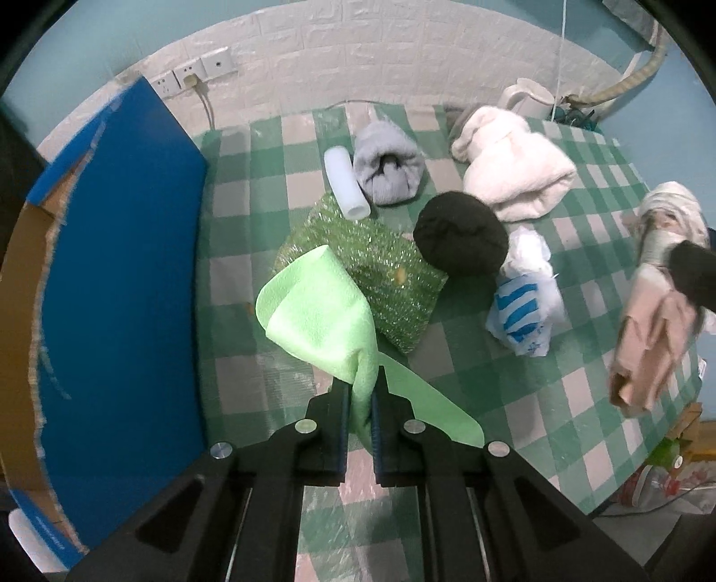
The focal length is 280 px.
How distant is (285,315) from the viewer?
0.326 ft

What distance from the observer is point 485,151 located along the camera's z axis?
0.16m

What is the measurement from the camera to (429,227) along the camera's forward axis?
164 millimetres

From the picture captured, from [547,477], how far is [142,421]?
0.25 meters

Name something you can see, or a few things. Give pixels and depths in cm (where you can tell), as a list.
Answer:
- grey sock roll (389,166): 17.8 cm
- green checked table (492,403): 16.0 cm
- blue cardboard box (116,269)
- beige cloth (644,340)
- blue-striped bag (523,309): 14.0 cm
- light green cloth (313,314): 10.2 cm

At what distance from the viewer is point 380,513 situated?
0.438 ft

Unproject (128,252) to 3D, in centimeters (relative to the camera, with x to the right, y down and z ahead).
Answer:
(-11.4, -2.5, 10.1)

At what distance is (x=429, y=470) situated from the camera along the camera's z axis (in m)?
0.06

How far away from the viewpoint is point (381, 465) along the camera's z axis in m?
0.07

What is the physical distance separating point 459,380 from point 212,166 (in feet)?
0.84

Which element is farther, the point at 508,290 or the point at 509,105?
the point at 509,105

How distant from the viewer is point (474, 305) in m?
0.18

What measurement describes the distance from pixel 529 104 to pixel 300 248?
738 millimetres

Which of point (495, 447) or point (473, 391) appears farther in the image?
point (473, 391)

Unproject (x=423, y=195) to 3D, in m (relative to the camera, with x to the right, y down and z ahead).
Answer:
(0.054, -0.085, 0.204)

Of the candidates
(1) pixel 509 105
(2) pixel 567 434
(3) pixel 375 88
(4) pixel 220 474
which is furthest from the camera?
(3) pixel 375 88

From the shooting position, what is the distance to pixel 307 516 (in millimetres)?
130

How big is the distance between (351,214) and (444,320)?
96 mm
